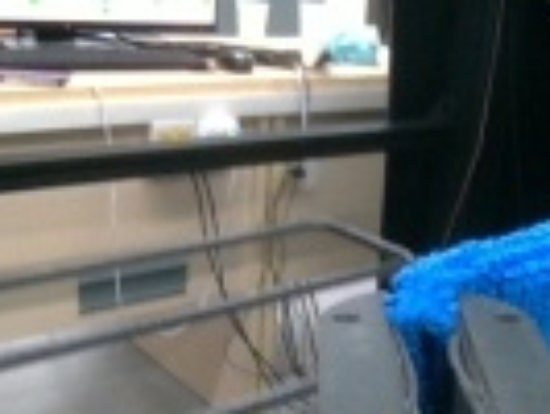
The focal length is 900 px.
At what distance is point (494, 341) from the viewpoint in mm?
90

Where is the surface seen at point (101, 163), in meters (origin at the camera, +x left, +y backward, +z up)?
(0.214, -1.143, 0.051)

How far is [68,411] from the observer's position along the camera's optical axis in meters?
1.891

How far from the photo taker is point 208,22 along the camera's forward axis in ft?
6.232

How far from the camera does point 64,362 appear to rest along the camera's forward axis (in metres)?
2.107

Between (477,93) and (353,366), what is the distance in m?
1.418

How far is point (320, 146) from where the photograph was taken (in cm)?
133.1

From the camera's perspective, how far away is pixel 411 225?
5.062 ft

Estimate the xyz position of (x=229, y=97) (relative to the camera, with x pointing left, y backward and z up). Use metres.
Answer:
(0.075, -1.569, 0.182)

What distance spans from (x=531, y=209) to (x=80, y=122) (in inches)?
30.29

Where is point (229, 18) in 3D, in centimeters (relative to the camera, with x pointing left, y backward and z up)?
(9.4, -199.8, 39.8)

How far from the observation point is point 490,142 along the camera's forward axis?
1483mm

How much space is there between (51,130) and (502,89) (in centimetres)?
71.4

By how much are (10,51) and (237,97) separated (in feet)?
1.336

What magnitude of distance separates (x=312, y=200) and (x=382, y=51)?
1.388ft

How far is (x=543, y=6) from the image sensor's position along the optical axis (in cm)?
147.7

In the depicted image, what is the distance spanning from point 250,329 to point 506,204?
21.64 inches

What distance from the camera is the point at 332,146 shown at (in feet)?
4.413
